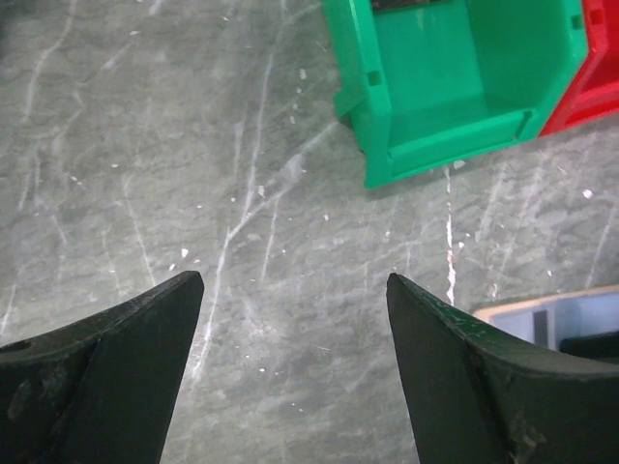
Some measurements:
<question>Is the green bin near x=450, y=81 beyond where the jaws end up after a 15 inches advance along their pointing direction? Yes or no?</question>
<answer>no</answer>
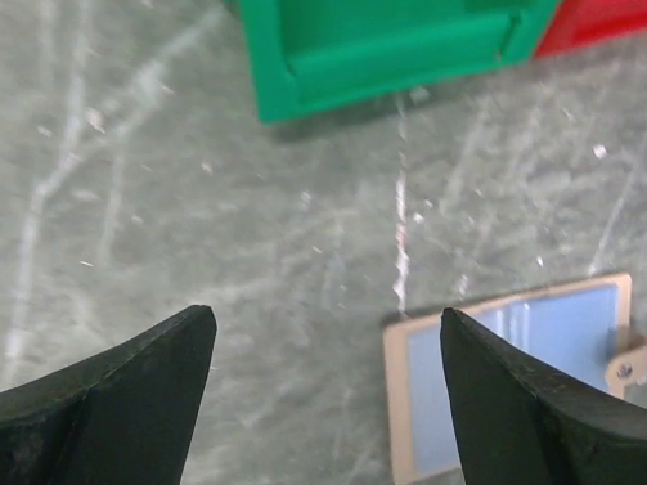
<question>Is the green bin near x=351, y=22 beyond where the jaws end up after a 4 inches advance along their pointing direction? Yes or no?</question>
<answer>yes</answer>
